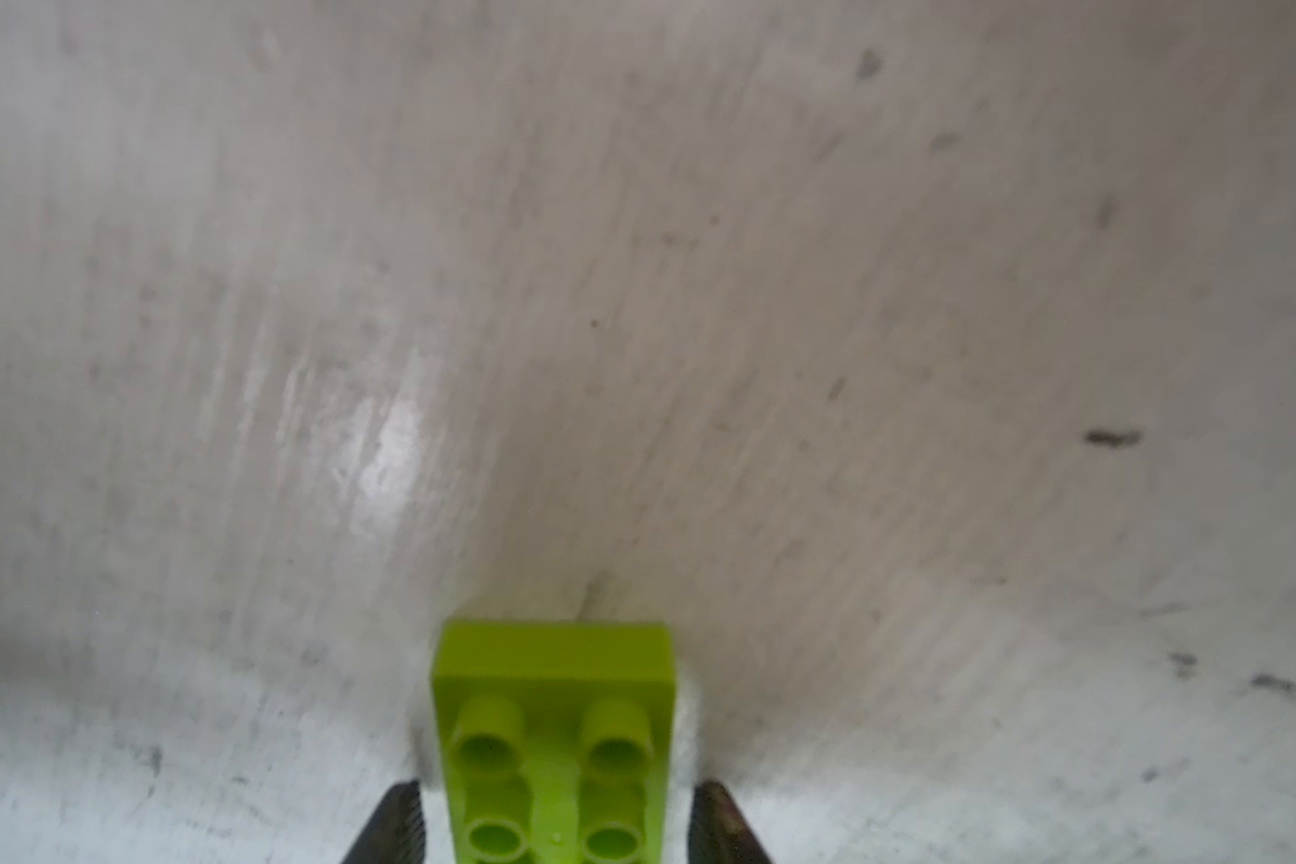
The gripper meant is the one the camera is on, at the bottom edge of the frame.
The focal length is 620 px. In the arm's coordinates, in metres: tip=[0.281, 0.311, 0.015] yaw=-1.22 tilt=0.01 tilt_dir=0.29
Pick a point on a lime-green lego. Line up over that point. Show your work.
Lime-green lego: at (554, 698)
Going straight down, the gripper lands at: (563, 826)
Gap right in the image: about -0.001 m
Gap up in the image: about 0.028 m
Image right, in the arm's axes = (cos(yaw), sin(yaw)) = (cos(-1.22), sin(-1.22)) = (0.344, -0.939)
Image up, in the arm's axes = (-sin(yaw), cos(yaw)) = (0.939, 0.344)
Move = gap right * image right + gap up * image up = -0.001 * (0.344, -0.939) + 0.028 * (0.939, 0.344) = (0.026, 0.011) m
New position = tip + move = (0.281, 0.311) + (0.026, 0.011) = (0.307, 0.322) m
Length of the move = sqrt(0.026^2 + 0.011^2) = 0.028 m
Already lined up (within 0.02 m)? 0.028 >= 0.02, so no
